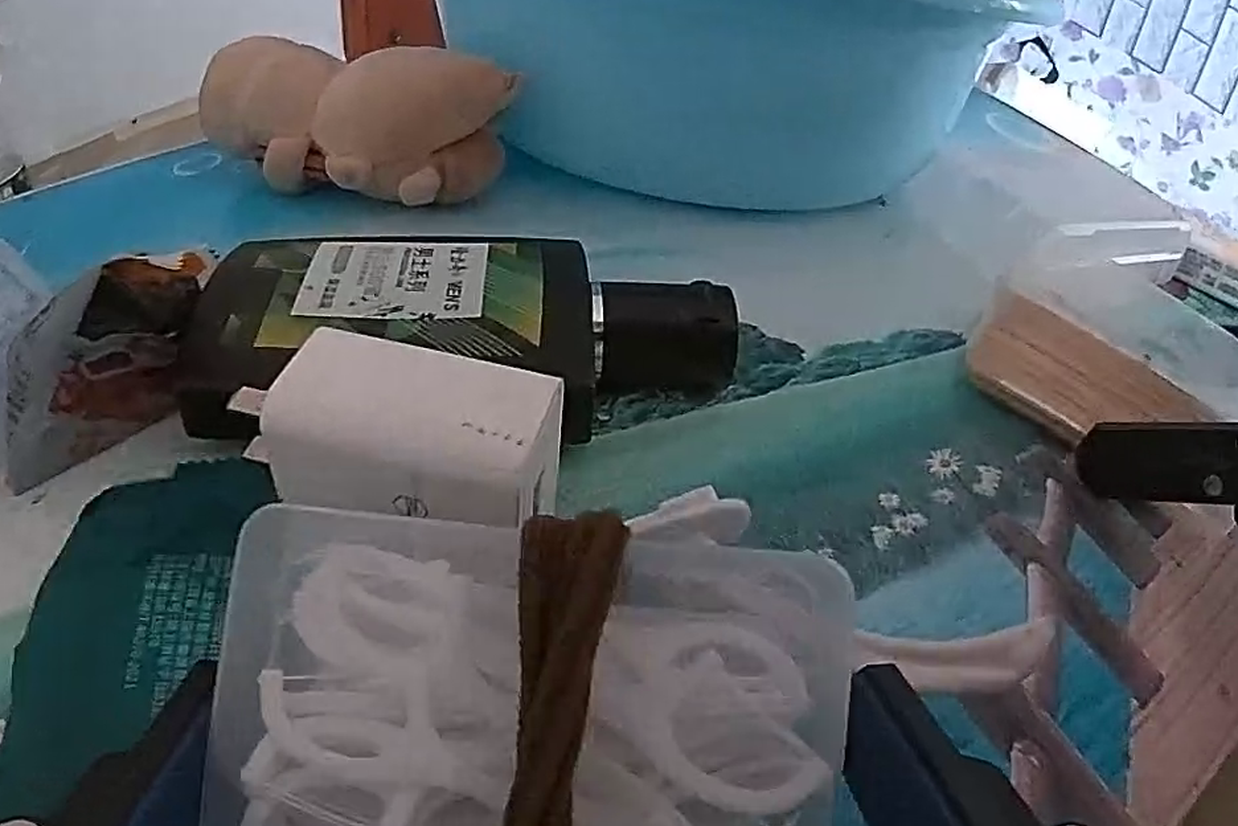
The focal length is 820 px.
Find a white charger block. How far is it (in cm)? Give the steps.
Pixel: (419, 438)
Opposite edges: (261, 411), (559, 444)
Size in the image = sqrt((559 - 261)^2 + (444 - 411)^2) = 300 px
Real size ≈ 4.5 cm
Depth = focal length * real size / size in the image = 820 * 4.5 / 300 = 12.3 cm
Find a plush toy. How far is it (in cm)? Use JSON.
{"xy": [380, 121], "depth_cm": 21.2}
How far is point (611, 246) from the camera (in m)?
0.222
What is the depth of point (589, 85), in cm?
20.8
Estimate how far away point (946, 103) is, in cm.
21.3
